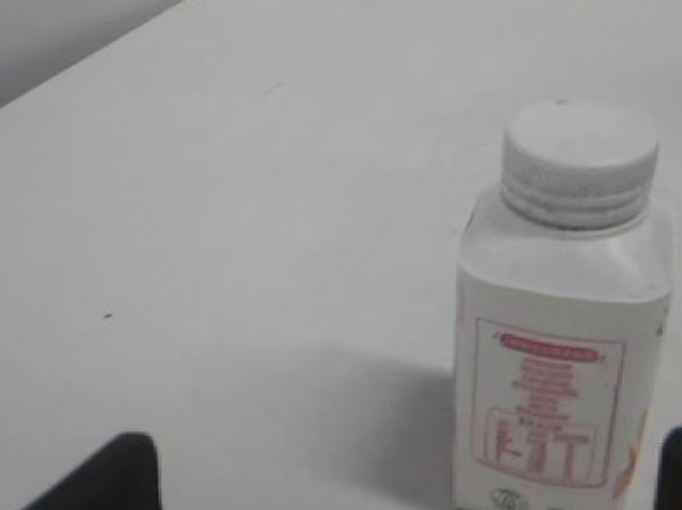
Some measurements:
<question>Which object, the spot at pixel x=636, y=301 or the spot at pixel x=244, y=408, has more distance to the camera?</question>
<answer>spot at pixel x=244, y=408</answer>
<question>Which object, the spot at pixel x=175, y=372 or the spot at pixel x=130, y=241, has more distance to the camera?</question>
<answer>spot at pixel x=130, y=241</answer>
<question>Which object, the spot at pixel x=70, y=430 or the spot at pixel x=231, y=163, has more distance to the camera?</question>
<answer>spot at pixel x=231, y=163</answer>
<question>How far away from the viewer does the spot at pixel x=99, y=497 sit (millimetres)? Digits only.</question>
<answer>100</answer>
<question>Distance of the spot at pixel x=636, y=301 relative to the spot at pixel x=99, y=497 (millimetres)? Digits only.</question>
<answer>127</answer>
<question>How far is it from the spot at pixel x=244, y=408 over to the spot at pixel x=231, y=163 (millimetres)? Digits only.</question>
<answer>158</answer>
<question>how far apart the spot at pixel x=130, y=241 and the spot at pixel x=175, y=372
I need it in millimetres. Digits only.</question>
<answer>80</answer>
